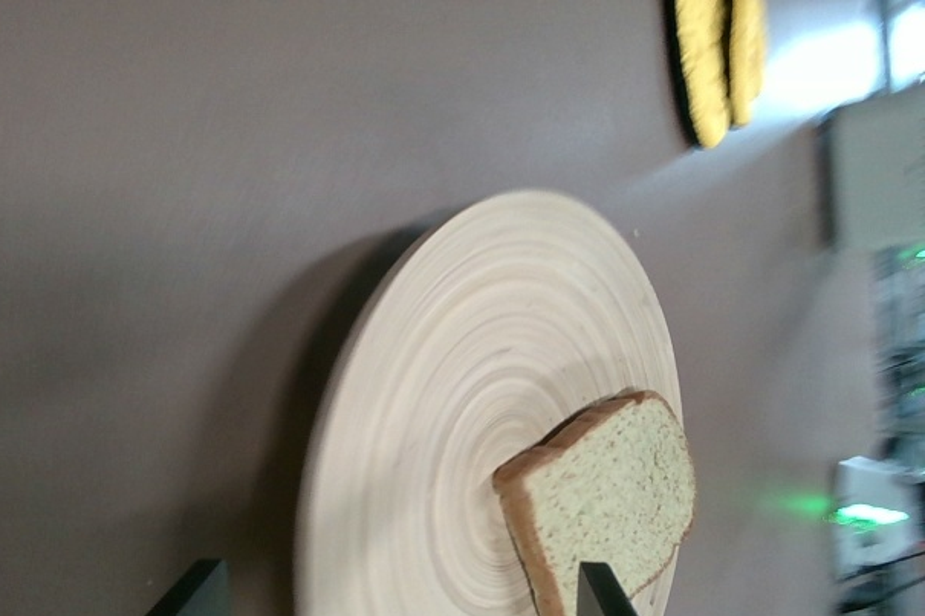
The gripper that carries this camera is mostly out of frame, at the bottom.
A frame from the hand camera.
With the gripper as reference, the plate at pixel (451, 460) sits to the right.
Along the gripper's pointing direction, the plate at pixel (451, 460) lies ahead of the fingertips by 5 inches.
